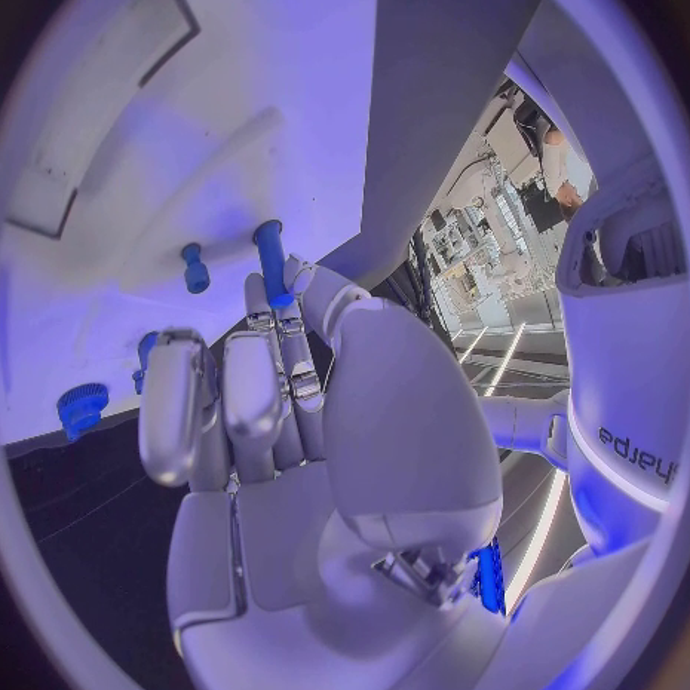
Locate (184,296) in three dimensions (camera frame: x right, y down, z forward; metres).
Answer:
(-0.114, -0.028, 0.113)

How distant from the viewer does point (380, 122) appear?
0.313ft

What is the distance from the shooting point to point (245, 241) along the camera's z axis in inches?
4.55

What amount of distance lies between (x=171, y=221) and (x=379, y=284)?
2.025 ft

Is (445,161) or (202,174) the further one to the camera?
(445,161)

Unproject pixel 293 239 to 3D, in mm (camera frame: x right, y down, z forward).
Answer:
(-43, -70, 153)

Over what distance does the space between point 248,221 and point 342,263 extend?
7.41 inches

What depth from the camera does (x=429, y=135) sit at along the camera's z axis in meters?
0.127

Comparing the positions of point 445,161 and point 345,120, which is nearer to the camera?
point 345,120

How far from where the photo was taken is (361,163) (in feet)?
0.403

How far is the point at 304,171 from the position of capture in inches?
3.97

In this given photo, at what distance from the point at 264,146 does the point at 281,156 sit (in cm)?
1.3

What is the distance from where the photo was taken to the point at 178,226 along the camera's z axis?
71 millimetres

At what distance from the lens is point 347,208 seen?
0.544ft

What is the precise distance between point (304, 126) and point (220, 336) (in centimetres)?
21.0

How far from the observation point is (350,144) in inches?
3.99

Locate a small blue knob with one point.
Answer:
[85, 410]

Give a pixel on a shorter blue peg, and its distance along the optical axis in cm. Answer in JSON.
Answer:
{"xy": [195, 266], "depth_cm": 8.4}
